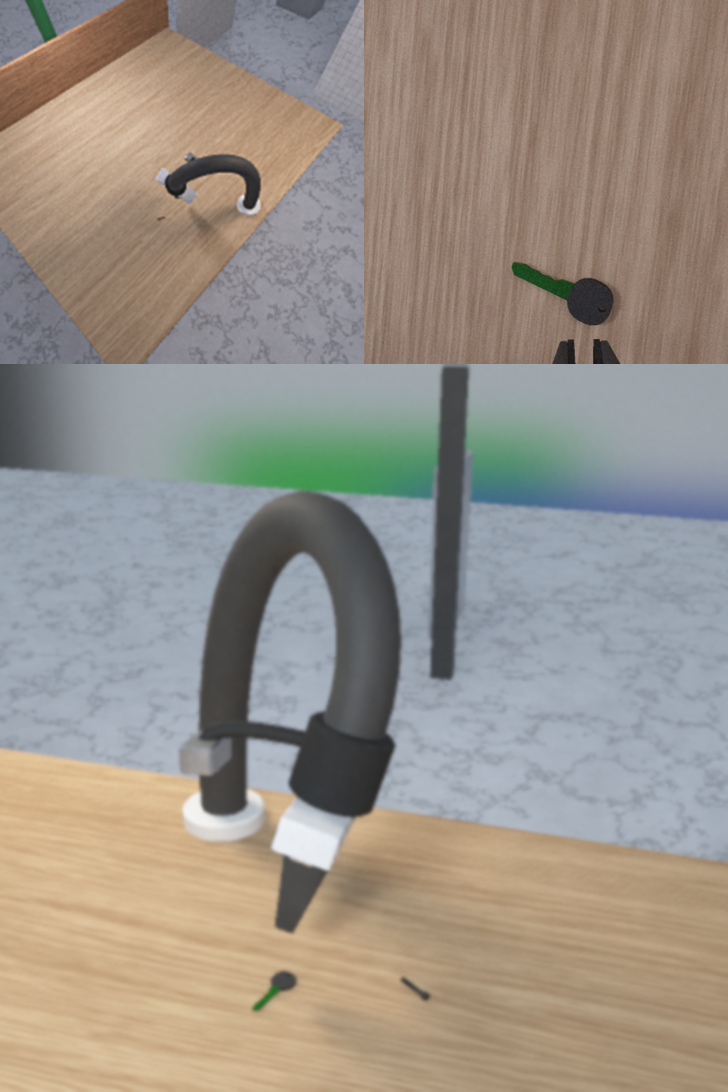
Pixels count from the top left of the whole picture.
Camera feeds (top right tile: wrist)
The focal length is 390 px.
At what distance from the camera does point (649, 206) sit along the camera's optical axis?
0.186 m

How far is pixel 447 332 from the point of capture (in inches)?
8.44

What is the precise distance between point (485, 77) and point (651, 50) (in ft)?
0.280

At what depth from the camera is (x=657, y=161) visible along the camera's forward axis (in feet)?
0.605

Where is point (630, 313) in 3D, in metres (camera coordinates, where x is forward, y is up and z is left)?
(0.190, -0.065, -0.042)

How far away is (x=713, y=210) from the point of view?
179 mm

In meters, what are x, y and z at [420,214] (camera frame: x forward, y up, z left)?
(0.216, -0.018, 0.069)

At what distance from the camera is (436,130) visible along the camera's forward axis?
0.212 m

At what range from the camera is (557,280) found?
0.197 metres

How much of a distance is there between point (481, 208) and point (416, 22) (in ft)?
0.351

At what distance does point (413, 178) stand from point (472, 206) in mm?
38

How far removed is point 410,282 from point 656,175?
14.6 centimetres

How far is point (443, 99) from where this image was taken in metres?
0.211

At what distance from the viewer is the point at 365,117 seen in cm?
22.2

